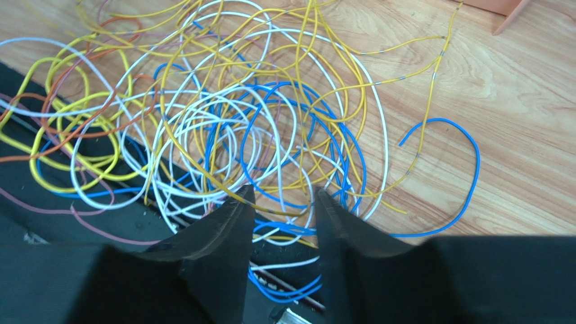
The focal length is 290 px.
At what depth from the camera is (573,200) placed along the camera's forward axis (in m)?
0.207

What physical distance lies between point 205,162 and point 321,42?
0.133m

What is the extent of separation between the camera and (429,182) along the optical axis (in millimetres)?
215

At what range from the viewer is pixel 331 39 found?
0.748 feet

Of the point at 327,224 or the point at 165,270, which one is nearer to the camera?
the point at 165,270

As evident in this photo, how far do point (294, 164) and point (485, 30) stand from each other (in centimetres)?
18.4

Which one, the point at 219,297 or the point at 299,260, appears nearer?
the point at 219,297

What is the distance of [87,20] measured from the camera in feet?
0.814

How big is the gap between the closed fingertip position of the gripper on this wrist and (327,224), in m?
0.055

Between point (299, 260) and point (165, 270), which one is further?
point (299, 260)

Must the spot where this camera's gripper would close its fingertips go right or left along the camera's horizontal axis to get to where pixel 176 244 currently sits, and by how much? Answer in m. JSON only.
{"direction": "left", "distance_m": 0.028}

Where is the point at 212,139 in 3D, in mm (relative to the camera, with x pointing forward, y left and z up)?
(221, 55, 16)

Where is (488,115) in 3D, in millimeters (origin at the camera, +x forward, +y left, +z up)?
(218, -155, 35)

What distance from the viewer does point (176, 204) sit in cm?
21.8

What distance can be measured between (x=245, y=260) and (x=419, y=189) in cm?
15.5

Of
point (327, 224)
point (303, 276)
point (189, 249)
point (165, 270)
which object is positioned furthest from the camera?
point (303, 276)

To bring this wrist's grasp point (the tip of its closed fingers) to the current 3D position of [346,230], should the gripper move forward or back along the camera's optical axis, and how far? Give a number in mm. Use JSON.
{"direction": "back", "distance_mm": 63}

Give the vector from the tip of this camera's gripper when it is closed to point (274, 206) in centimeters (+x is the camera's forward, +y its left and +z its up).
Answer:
(6.8, 0.7, -1.7)

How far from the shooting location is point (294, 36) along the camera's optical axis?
0.235 meters

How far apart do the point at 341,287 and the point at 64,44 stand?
0.978 ft

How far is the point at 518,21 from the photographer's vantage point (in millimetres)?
226

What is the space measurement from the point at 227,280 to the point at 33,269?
5.5cm

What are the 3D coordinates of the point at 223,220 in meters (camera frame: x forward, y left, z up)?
(0.098, 0.021, -0.020)

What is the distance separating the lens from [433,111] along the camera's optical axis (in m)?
0.221

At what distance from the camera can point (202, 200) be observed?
21.8 cm

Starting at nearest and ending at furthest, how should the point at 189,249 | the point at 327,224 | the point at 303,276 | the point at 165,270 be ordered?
the point at 165,270 → the point at 189,249 → the point at 327,224 → the point at 303,276

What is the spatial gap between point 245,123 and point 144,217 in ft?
0.351
